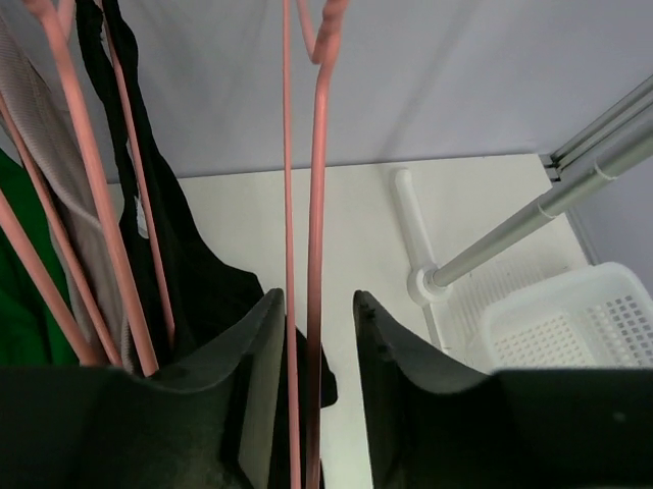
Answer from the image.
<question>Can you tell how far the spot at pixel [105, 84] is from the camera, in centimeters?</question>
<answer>Approximately 21.8 cm.</answer>
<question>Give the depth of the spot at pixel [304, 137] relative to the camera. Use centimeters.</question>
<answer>Approximately 53.0 cm.</answer>
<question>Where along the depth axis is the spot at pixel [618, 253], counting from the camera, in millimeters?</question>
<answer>Approximately 683 mm.</answer>
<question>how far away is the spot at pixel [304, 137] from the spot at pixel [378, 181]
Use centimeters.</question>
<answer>Approximately 14.9 cm.</answer>
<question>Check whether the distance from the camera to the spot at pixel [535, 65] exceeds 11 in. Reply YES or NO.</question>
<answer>YES.</answer>
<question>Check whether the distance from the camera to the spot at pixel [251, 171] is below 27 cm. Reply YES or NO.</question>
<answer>NO.</answer>
